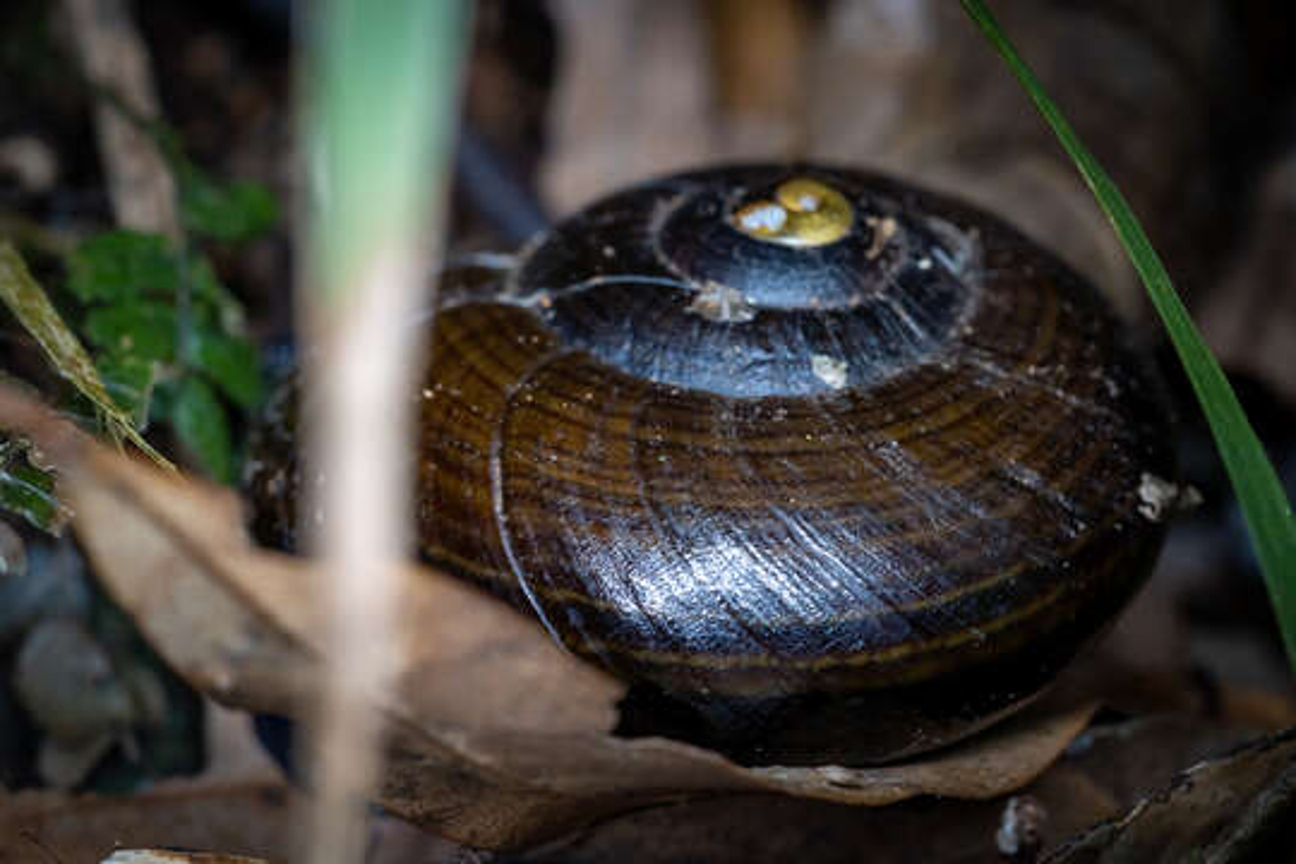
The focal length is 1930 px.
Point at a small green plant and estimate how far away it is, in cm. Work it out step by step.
Location: (166, 339)
Opposite edges: (102, 234), (234, 471)
Size in the image = √((234 - 102)² + (471 - 234)²) = 271 px
Physical size ≈ 2.2 cm
Depth = focal length × physical size / size in the image = 1930 × 2.2 / 271 = 15.7 cm
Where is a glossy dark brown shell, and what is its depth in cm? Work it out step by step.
Location: (793, 462)
Opposite edges: (274, 433), (1160, 526)
Size in the image = √((1160 - 274)² + (526 - 433)²) = 891 px
Physical size ≈ 6.0 cm
Depth = focal length × physical size / size in the image = 1930 × 6.0 / 891 = 13.0 cm
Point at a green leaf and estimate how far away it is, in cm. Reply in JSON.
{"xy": [123, 267], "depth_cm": 15.3}
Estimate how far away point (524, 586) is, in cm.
12.7
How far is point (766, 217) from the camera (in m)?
0.14
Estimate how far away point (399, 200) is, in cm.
8.8
